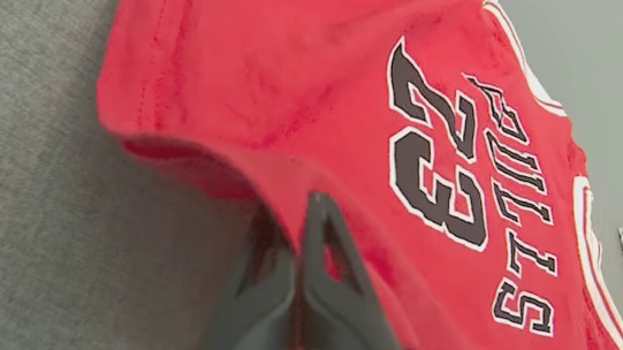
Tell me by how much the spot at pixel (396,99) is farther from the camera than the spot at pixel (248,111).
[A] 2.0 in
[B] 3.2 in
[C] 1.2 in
B
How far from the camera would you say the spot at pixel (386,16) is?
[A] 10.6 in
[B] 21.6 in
A
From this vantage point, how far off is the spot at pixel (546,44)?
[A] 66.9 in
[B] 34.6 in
B
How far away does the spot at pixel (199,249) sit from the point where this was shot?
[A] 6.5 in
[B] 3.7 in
A
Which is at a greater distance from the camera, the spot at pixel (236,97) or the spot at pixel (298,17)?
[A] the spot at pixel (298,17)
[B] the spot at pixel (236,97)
A
